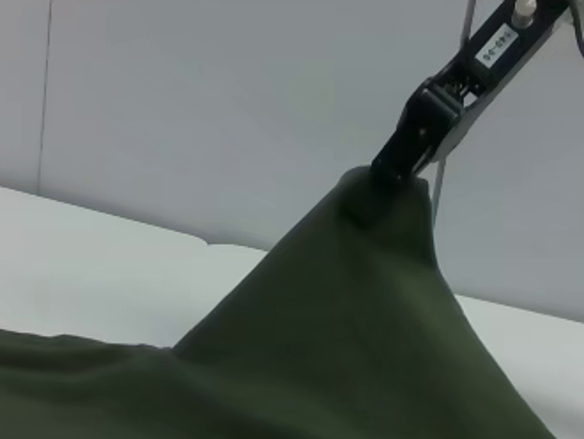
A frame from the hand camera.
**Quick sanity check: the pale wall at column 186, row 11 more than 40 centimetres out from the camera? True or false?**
True.

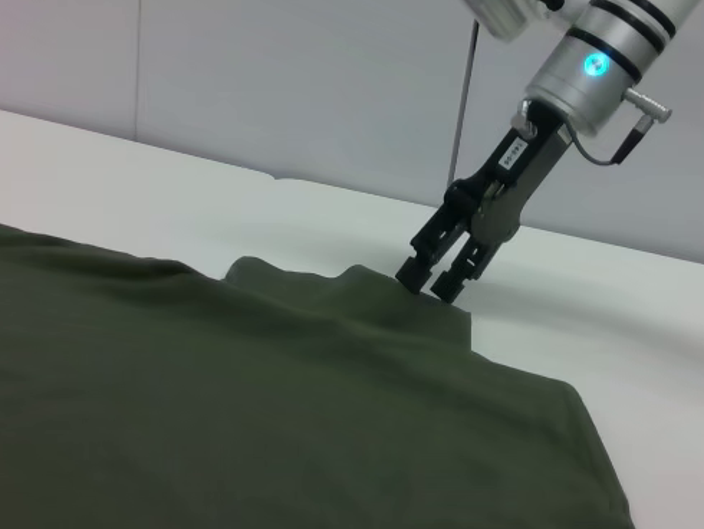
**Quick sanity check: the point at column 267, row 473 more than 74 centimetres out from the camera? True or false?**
False.

